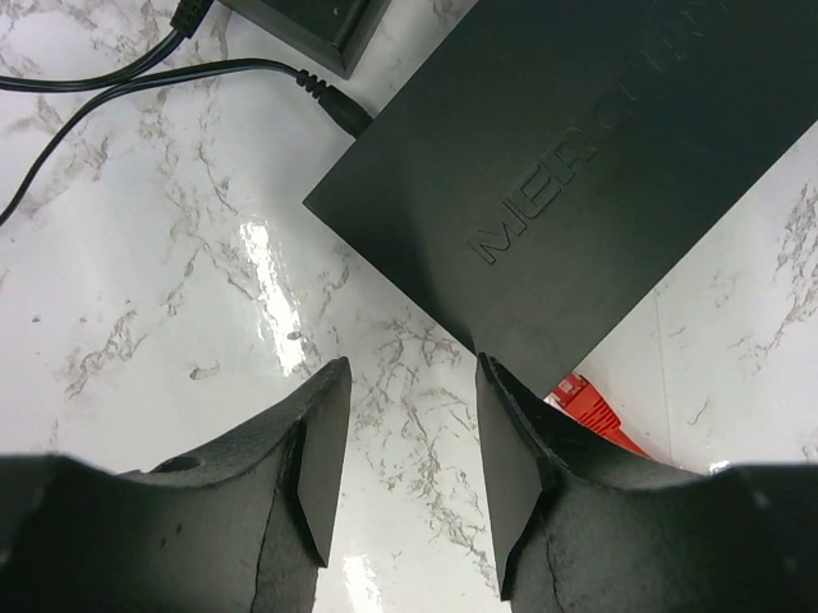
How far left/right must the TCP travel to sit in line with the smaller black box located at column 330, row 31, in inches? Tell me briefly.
0.8 in left or so.
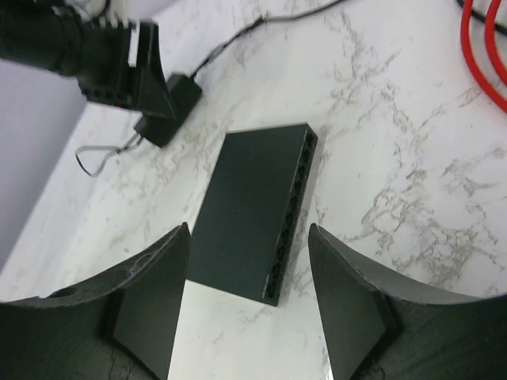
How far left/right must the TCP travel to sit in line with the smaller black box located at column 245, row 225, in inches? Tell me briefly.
0.1 in left or so.
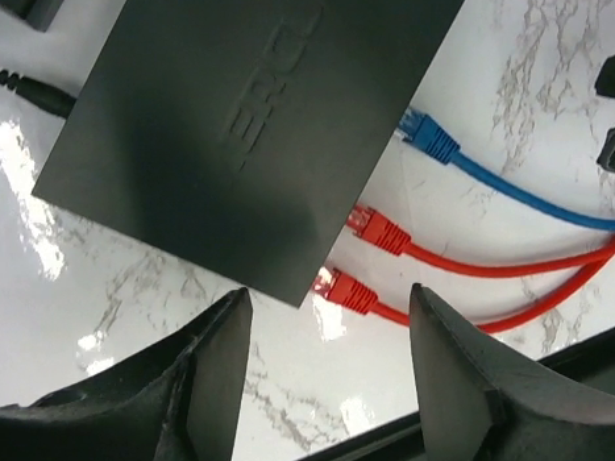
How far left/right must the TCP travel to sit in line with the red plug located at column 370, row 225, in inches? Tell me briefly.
0.7 in right or so.
